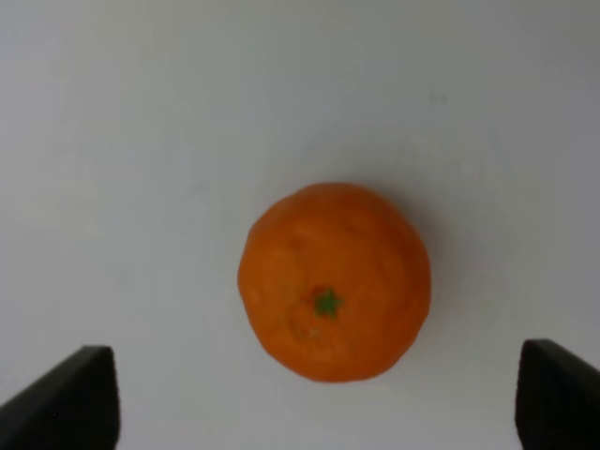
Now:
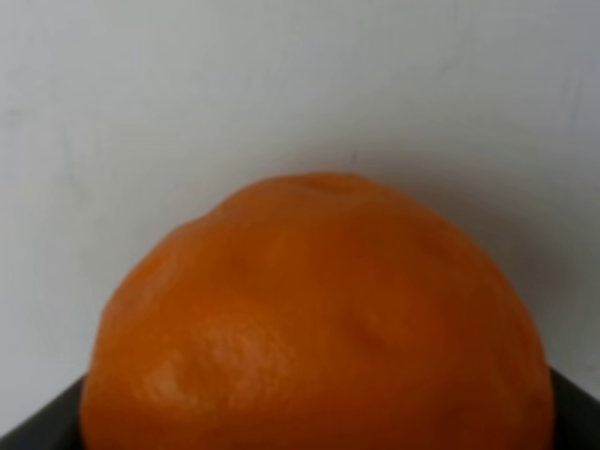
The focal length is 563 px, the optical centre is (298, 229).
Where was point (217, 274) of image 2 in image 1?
[298, 215]
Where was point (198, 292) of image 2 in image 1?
[291, 222]
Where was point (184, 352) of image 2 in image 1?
[287, 242]
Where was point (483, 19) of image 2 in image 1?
[406, 123]
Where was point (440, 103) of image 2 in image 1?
[391, 162]
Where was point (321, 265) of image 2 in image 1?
[336, 209]
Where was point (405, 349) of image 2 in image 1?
[367, 234]
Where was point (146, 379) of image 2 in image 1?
[273, 254]
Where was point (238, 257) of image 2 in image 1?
[305, 209]
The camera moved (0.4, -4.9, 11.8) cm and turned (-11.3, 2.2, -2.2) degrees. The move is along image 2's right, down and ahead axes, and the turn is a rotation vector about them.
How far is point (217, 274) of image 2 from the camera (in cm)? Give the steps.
In image 1: (298, 215)
Lens distortion: small
With the camera's turn undone = (298, 215) rotated by (11.3, -2.2, 2.2) degrees = (279, 101)
Disparity in y = 101 - 274 = -173 px
Pixels from centre = 101 - 229 = -128 px
Depth = (focal length * move down - pixels from centre * move ahead) / disparity = (563 * (-4.9) - (-128) * 11.8) / (-173) = (-2758.7 - (-1510.4)) / (-173) = -1248.3 / (-173) = 7.2 cm
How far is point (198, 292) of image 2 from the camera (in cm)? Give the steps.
In image 1: (291, 222)
Lens distortion: small
With the camera's turn undone = (291, 222) rotated by (11.3, -2.2, 2.2) degrees = (271, 108)
Disparity in y = 108 - 292 = -184 px
Pixels from centre = 108 - 229 = -121 px
Depth = (focal length * move down - pixels from centre * move ahead) / disparity = (563 * (-4.9) - (-121) * 11.8) / (-184) = (-2758.7 - (-1427.8)) / (-184) = -1330.9 / (-184) = 7.2 cm
